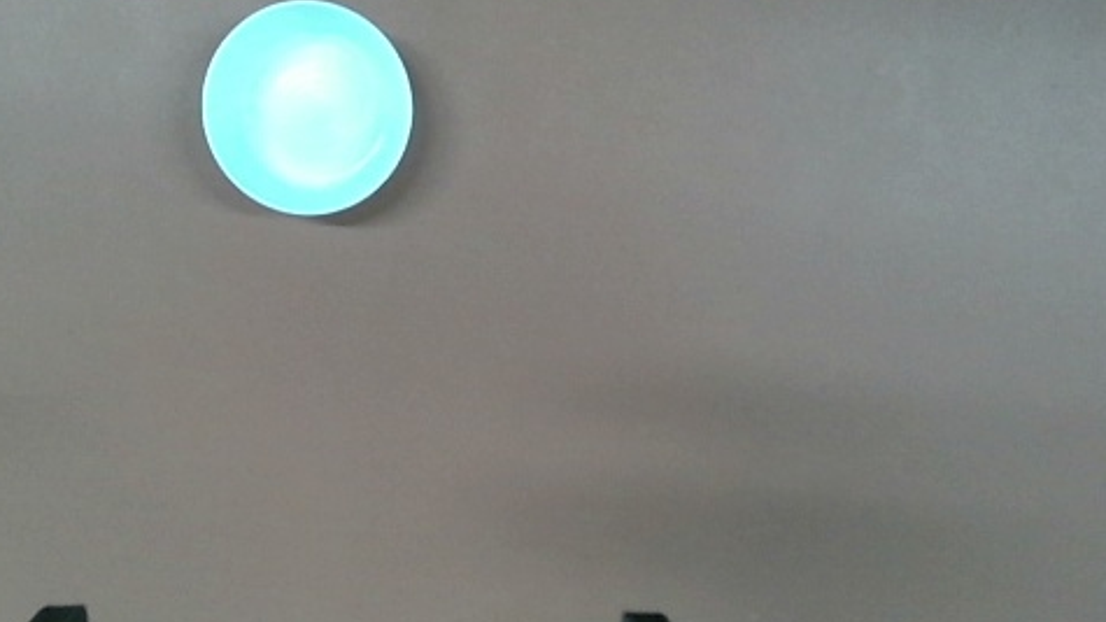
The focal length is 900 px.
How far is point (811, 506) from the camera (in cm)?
57.8
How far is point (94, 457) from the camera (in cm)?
58.2
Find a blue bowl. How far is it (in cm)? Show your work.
Location: (306, 80)
Edges: (307, 1), (307, 215)
Size in pixels = 215 − 1 = 214 px
Physical size ≈ 12.2 cm
Depth = focal length × physical size / size in pixels = 900 × 12.2 / 214 = 51.3 cm
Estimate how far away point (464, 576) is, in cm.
58.8
